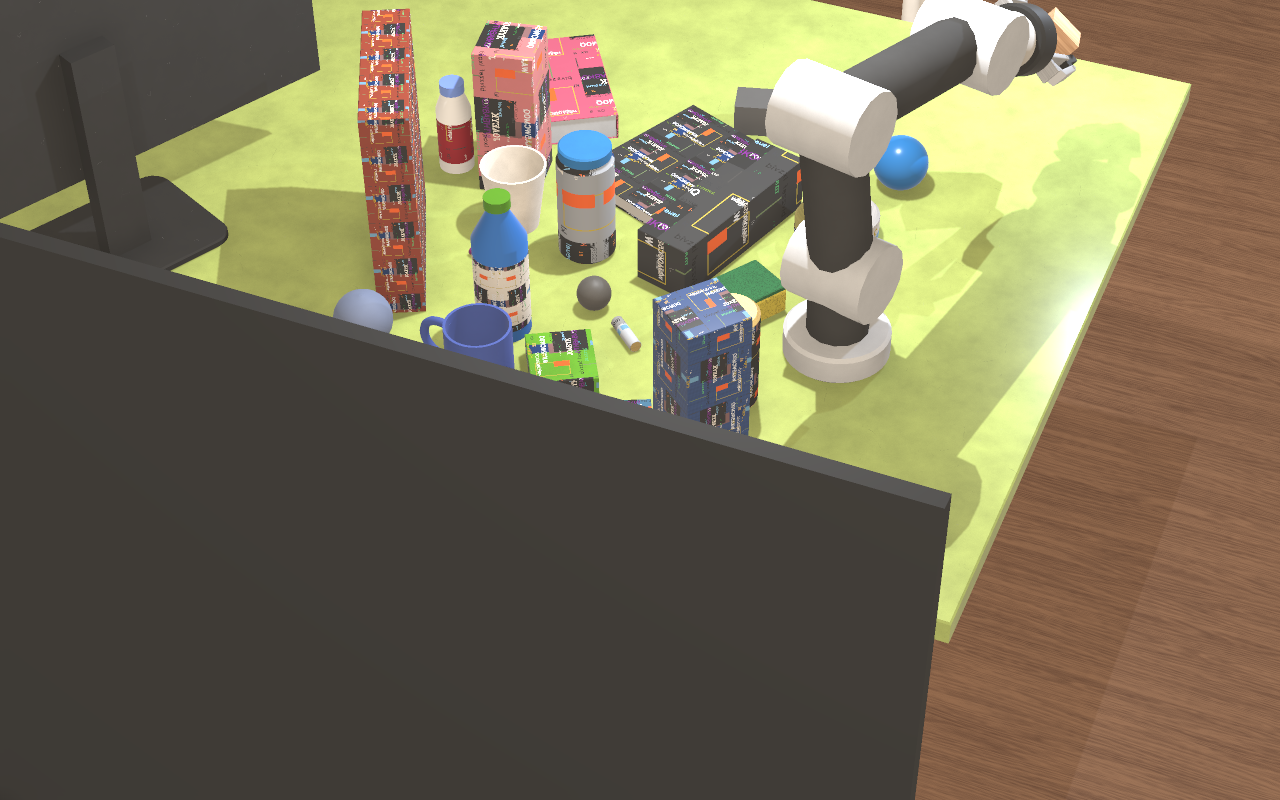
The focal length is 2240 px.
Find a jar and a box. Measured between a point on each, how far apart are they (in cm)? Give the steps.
Jar: pixel (586, 196), depth: about 254.1 cm
Box: pixel (563, 357), depth: about 244.7 cm
Gap across the image: about 18.6 cm
Depth gap = 254.1 - 244.7 = 9.4 cm
Total distance = sqrt(gap across the image^2 + depth gap^2) = sqrt(18.6^2 + 9.4^2) = 20.8 cm
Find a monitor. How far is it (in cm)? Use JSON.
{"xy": [132, 102], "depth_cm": 254.9}
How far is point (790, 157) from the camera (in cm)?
265.0
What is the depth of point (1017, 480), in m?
2.356
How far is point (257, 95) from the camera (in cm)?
267.3
